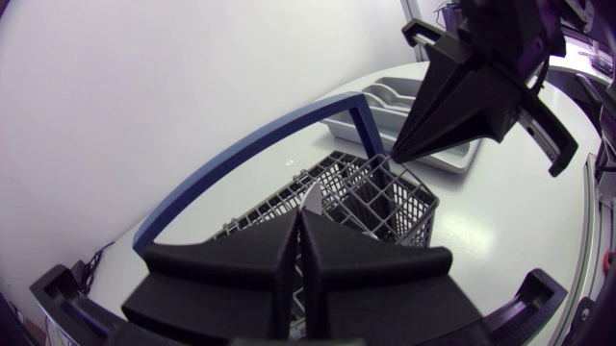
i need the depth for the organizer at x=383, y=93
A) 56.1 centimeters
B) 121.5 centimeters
A) 56.1 centimeters
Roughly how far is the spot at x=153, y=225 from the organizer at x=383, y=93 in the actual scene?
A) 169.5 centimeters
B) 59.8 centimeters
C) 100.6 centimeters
B) 59.8 centimeters
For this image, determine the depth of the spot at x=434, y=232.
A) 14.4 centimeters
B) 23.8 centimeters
B) 23.8 centimeters
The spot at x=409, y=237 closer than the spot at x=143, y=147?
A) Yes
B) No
A) Yes
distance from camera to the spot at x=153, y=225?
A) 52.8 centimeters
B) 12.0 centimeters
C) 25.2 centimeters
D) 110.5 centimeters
B) 12.0 centimeters
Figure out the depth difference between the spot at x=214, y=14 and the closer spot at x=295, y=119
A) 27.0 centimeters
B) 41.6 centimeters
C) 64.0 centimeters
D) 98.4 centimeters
B) 41.6 centimeters
